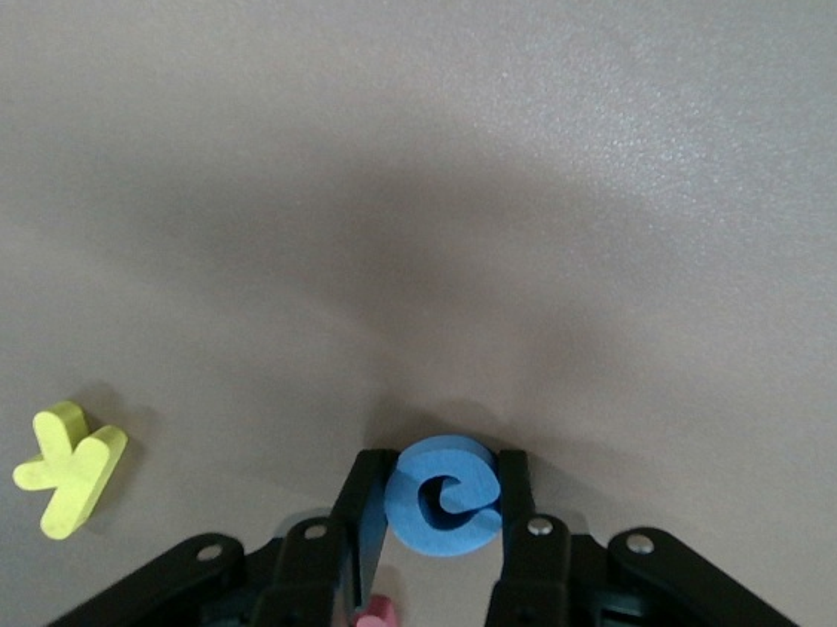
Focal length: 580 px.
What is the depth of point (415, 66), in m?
0.136
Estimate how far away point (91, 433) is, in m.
0.157
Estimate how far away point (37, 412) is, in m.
0.156
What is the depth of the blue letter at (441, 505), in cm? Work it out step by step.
Actual span ≈ 3.1 cm
Endpoints: (439, 436), (444, 556)
Apparent span = √((444 − 439)² + (556 − 436)²) = 120 px
Depth = focal length × actual span / apparent span = 580 × 3.1 / 120 = 15.0 cm
